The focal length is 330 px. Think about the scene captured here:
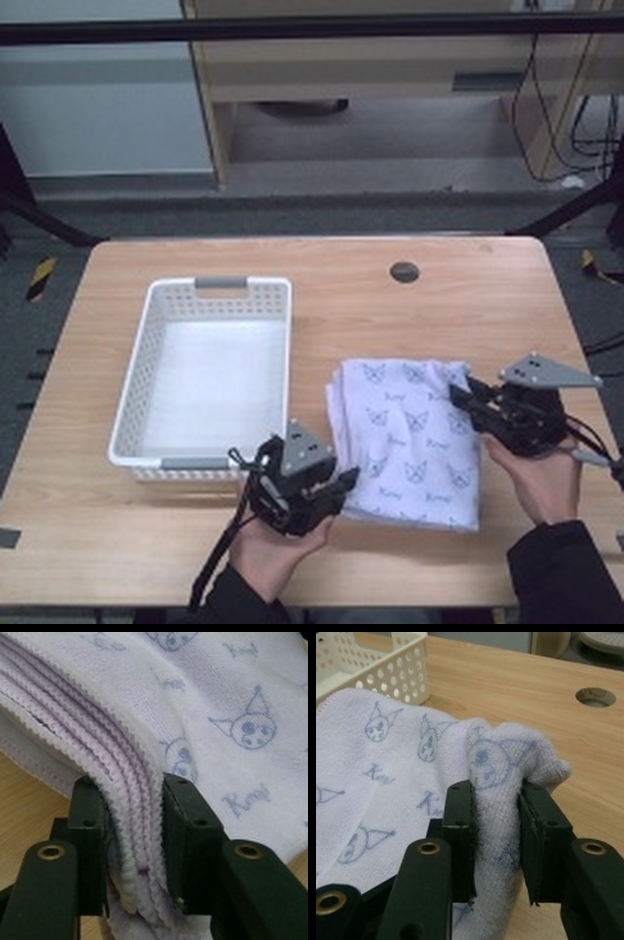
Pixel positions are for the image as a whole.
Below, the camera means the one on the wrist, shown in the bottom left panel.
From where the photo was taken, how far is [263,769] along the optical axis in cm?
15.7

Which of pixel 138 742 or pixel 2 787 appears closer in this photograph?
pixel 138 742

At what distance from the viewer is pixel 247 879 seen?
0.066 m

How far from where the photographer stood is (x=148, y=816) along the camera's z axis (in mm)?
94

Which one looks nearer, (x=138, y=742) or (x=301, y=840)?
(x=138, y=742)

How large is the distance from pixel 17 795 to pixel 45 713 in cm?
11.4

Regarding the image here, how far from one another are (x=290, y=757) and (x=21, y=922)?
0.147 metres

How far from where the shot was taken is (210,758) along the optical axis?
5.65 inches

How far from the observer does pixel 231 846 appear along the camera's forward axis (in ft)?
0.249

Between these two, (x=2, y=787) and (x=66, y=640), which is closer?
(x=66, y=640)

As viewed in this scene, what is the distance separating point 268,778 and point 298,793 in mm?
15

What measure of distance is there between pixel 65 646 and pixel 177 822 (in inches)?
2.63

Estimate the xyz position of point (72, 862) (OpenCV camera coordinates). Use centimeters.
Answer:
(-1.7, 1.6, 6.5)

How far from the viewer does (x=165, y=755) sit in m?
0.110

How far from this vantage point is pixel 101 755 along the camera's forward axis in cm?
9.2

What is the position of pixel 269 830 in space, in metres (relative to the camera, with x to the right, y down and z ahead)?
(0.045, 0.018, 0.140)

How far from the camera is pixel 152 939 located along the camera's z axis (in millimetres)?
94
